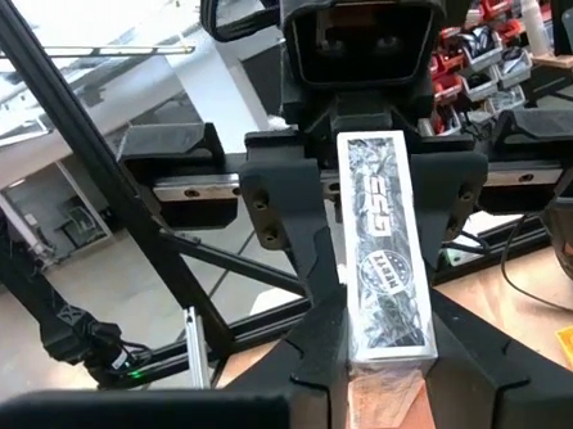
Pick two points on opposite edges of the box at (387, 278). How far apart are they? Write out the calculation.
Physical span ≈ 1.9 cm
Edges: (347, 281), (425, 277)
Apparent span = sqrt((425 - 347)^2 + (281 - 277)^2) = 78 px
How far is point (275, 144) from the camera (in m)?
0.17
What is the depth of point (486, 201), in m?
0.20
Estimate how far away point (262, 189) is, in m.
0.16
